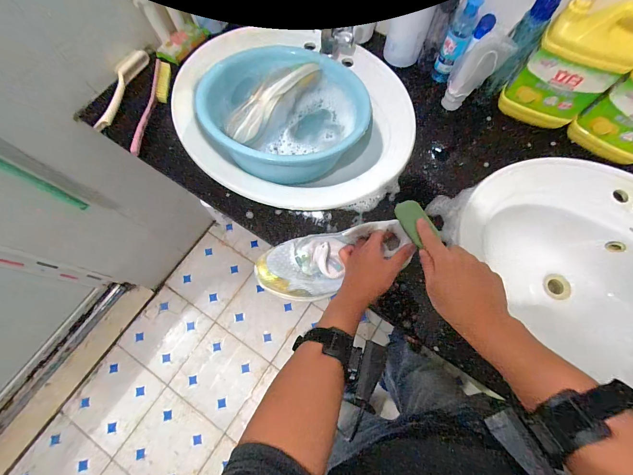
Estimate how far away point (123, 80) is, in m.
0.632
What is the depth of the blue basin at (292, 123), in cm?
59.5
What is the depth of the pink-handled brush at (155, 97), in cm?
61.8
